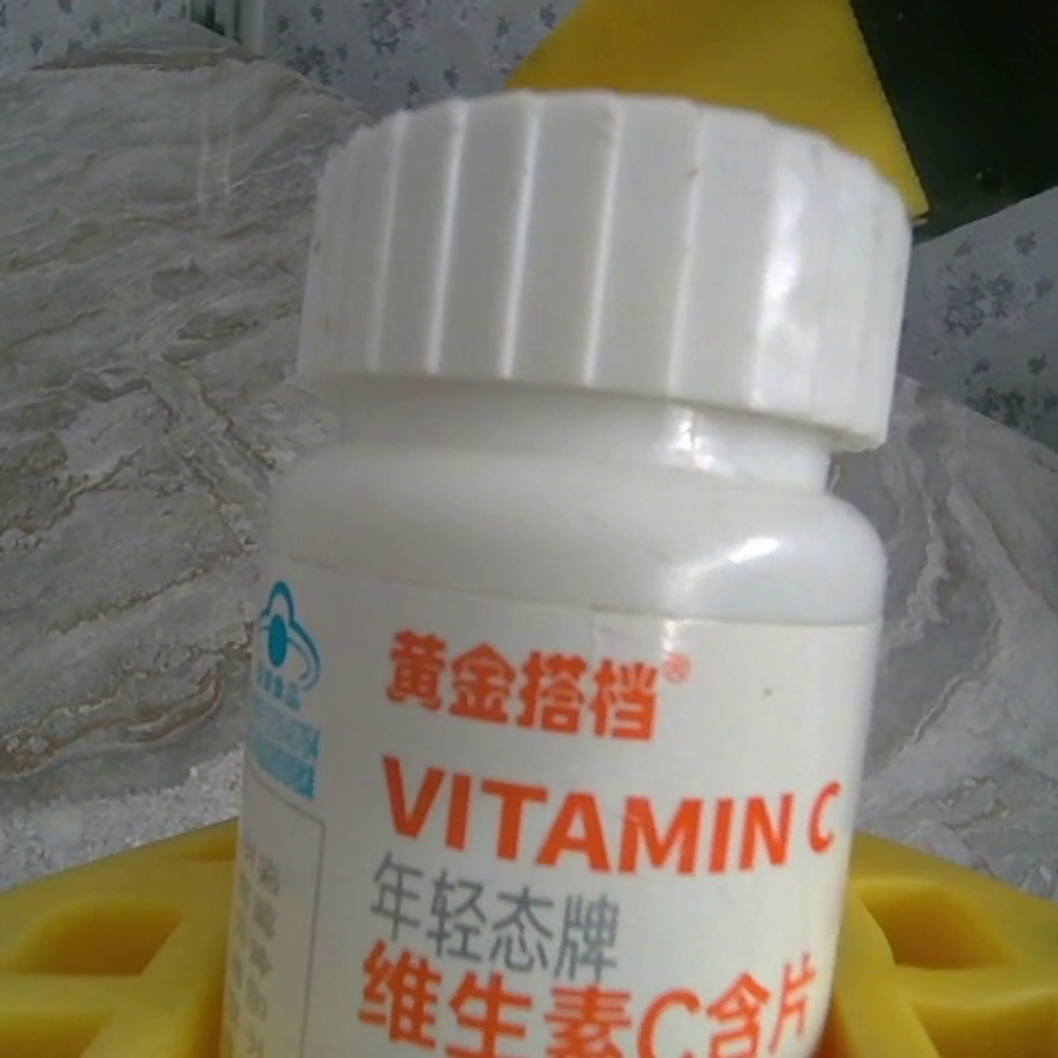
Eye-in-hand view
From the image, the width of the cap is estimated at 15 millimeters.
The real-world distance between the white pill bottle near x=569, y=607 and the cap near x=686, y=252 is approximately 19 millimeters.
The physical length of the cap comes to roughly 36 millimeters.
